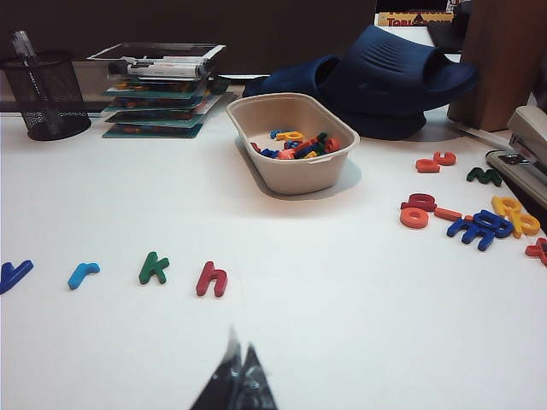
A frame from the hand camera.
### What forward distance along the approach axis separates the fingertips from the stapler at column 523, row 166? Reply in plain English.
The along-axis distance from the fingertips to the stapler at column 523, row 166 works out to 308 mm.

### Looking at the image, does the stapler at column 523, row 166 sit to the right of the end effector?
yes

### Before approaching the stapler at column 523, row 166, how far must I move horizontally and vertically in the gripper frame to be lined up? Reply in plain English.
To line the gripper up with the stapler at column 523, row 166 in its own frame, it should move 256 mm right and 96 mm down.

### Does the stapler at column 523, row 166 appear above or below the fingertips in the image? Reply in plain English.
The stapler at column 523, row 166 appears above the fingertips in the image.

